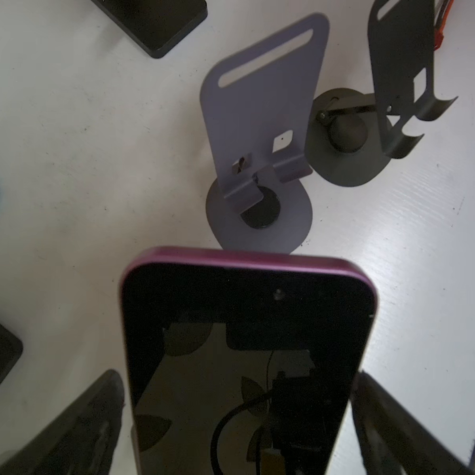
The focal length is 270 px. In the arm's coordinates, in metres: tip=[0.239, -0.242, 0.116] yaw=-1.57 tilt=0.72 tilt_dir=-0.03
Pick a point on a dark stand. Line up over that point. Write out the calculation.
Dark stand: at (393, 74)
Where the gripper would land: (234, 345)
Error right in the image ≈ 0.090 m
Error up in the image ≈ 0.146 m
Image right, in the arm's axes = (cos(yaw), sin(yaw)) = (cos(-1.57), sin(-1.57)) = (0.001, -1.000)
Image up, in the arm's axes = (-sin(yaw), cos(yaw)) = (1.000, 0.001)
Move = error right · image right + error up · image up = 0.090 · (0.001, -1.000) + 0.146 · (1.000, 0.001) = (0.146, -0.090) m
Goal = tip + move = (0.239, -0.242) + (0.146, -0.090) = (0.385, -0.332) m
Length of the move = √(0.146² + (-0.090)²) = 0.172 m
Lined up to begin with (within 0.02 m)? 0.172 ≥ 0.02, so no
